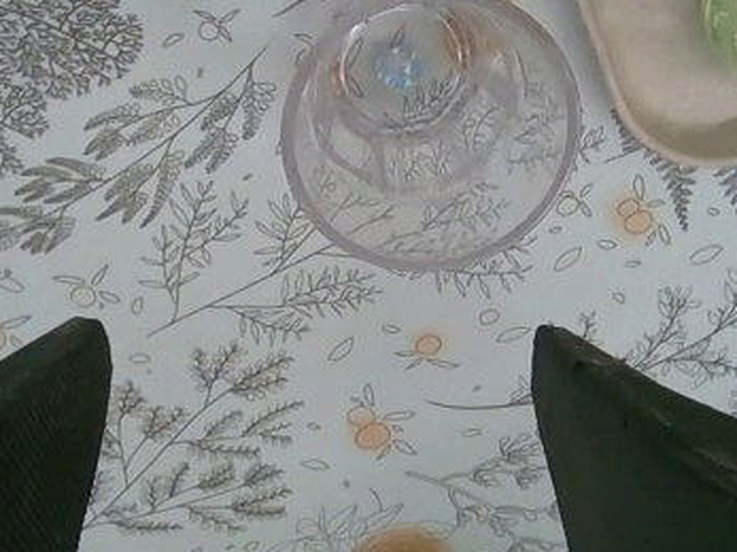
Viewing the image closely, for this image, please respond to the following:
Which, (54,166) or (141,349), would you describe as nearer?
(54,166)

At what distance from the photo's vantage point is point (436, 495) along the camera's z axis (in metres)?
0.321

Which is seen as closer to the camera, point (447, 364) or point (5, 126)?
point (5, 126)

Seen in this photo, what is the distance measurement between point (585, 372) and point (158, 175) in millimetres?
167

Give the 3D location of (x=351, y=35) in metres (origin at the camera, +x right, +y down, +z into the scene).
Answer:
(-0.005, -0.068, 0.233)

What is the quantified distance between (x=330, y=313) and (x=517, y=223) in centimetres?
10.4

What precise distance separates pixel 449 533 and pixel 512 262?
12.0 centimetres

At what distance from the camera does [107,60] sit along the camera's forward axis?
9.20 inches

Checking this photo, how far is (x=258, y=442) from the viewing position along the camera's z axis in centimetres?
30.4

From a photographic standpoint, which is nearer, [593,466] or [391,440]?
[593,466]

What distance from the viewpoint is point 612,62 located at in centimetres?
24.1

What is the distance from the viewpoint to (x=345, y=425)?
0.302 meters

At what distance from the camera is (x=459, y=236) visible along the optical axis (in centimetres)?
19.8

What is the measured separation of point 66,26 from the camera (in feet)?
0.748

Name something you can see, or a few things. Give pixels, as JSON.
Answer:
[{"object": "clear glass", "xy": [430, 126]}]

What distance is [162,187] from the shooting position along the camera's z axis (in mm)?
254

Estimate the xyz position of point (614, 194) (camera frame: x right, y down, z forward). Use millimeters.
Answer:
(77, -26, 266)

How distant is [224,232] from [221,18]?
68 millimetres
